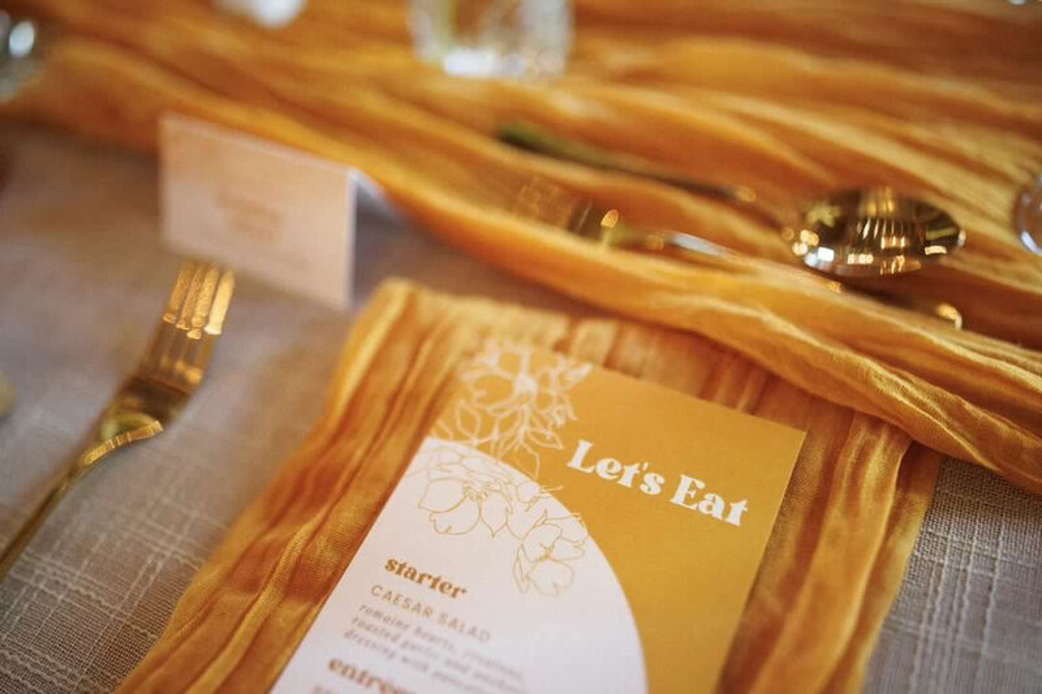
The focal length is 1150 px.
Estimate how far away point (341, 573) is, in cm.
38.5
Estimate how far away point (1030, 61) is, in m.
0.521
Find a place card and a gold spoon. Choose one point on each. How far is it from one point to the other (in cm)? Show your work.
Place card: pixel (258, 208), depth ≈ 50.1 cm
Gold spoon: pixel (812, 224), depth ≈ 47.2 cm
Gap across the image ≈ 23.4 cm
Depth gap = 50.1 - 47.2 = 2.9 cm
Distance = √(gap across the image² + depth gap²) = √(23.4² + 2.9²) = 23.6 cm
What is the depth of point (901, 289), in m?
0.451
